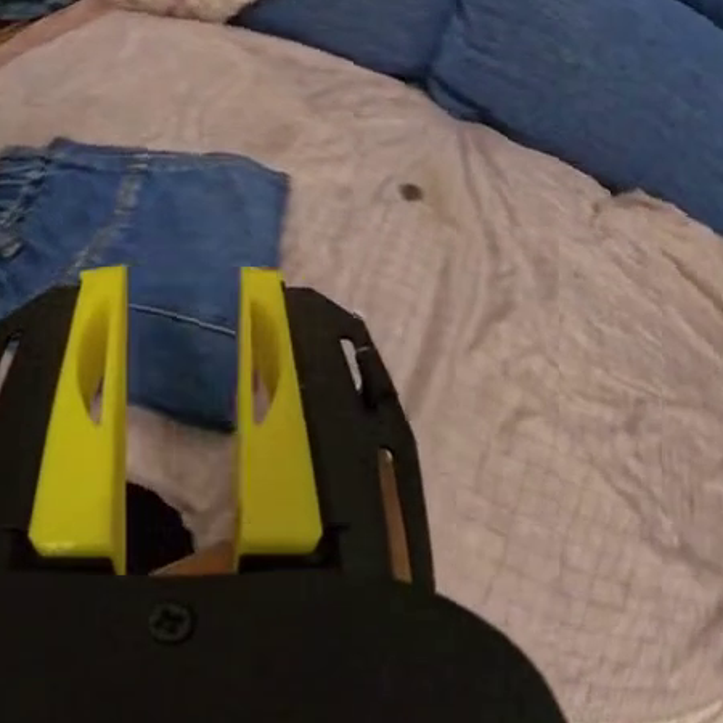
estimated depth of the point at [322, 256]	0.621m
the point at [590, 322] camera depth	0.728m
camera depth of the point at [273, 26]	0.925m
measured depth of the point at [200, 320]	0.480m
